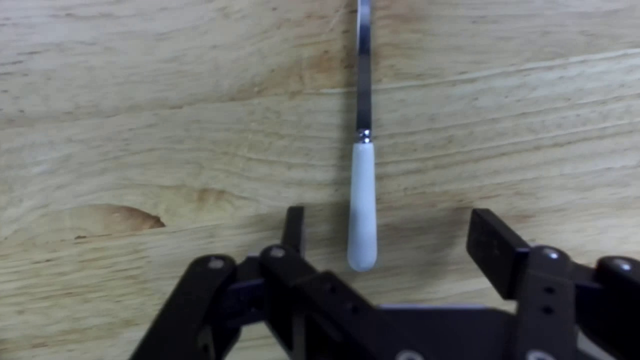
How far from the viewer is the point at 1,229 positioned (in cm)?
16.0

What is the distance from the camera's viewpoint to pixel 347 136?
154mm

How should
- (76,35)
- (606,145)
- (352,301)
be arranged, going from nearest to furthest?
(352,301) < (76,35) < (606,145)

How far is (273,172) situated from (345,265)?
2.31 inches

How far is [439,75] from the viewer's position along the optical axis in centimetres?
14.7

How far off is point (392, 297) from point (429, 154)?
77 mm

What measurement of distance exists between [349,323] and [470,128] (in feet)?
0.356

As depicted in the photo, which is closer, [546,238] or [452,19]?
[452,19]

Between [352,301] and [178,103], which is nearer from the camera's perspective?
[352,301]

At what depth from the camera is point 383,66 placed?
0.473 feet

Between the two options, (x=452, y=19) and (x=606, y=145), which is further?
(x=606, y=145)

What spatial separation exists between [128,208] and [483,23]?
164 millimetres

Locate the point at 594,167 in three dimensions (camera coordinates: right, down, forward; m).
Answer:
(0.124, -0.006, 0.166)

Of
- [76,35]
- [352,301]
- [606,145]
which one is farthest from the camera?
[606,145]

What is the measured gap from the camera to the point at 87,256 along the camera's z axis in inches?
6.60

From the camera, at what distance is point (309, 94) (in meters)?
0.147

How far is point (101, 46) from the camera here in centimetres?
13.6

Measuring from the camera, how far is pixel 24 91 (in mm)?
140

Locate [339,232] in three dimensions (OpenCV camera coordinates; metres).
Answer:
(0.009, 0.024, 0.171)

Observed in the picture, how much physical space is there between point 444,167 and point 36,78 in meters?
0.167

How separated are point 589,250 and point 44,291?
0.870ft

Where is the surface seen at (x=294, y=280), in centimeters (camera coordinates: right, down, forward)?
(-0.8, 2.7, 10.2)

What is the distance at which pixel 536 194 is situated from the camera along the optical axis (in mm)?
170
